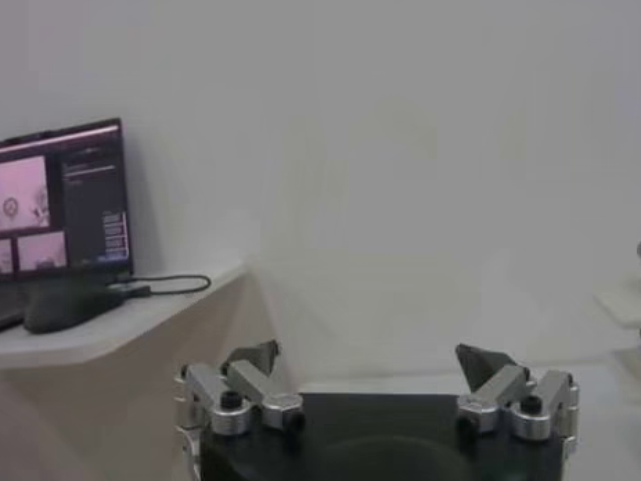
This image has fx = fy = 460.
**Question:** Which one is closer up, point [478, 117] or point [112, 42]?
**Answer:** Point [478, 117]

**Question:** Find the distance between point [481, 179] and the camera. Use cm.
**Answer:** 64 cm

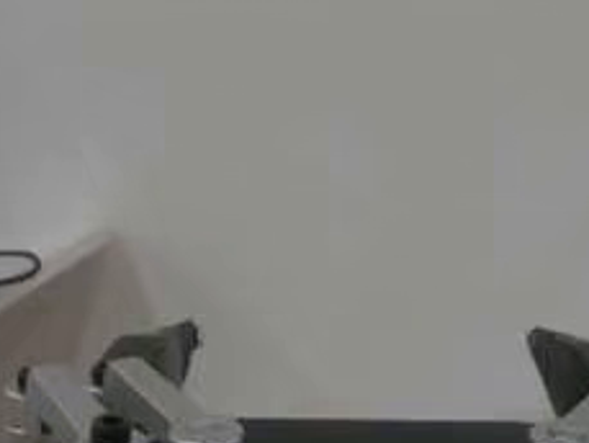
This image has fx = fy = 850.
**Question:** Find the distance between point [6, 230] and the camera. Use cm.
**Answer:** 77 cm

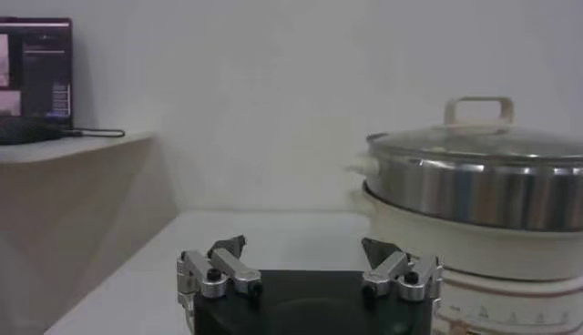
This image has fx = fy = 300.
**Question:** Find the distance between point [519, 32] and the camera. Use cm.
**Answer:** 65 cm

